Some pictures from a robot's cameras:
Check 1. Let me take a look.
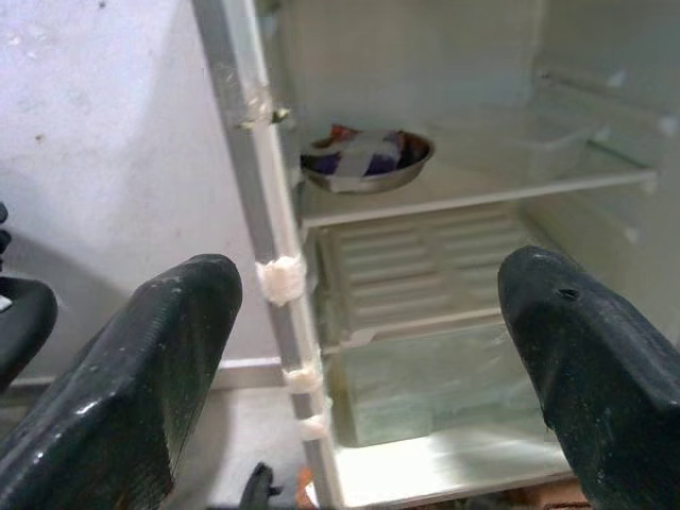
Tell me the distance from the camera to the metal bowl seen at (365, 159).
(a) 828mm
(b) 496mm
b
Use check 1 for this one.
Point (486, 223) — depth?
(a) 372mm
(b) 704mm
b
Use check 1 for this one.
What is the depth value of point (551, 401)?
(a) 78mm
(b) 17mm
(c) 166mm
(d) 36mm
a
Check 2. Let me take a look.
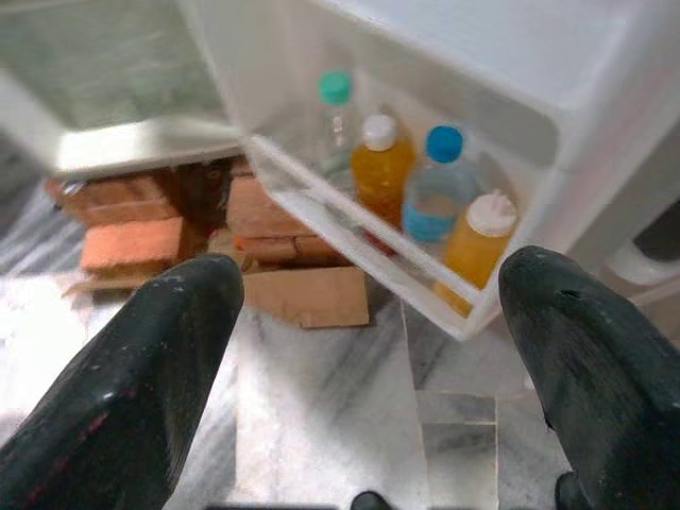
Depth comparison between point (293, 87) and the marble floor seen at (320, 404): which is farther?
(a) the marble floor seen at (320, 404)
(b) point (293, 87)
a
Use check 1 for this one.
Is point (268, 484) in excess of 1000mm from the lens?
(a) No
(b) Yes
a
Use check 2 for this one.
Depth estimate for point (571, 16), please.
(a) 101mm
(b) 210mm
b
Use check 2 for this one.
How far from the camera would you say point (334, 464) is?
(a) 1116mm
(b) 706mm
b
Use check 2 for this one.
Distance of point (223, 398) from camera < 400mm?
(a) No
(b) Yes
a
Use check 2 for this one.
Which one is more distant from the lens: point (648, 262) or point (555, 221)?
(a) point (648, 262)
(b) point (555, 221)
a
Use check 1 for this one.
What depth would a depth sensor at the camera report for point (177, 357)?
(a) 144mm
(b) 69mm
b
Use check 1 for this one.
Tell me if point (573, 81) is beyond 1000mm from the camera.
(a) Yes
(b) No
b
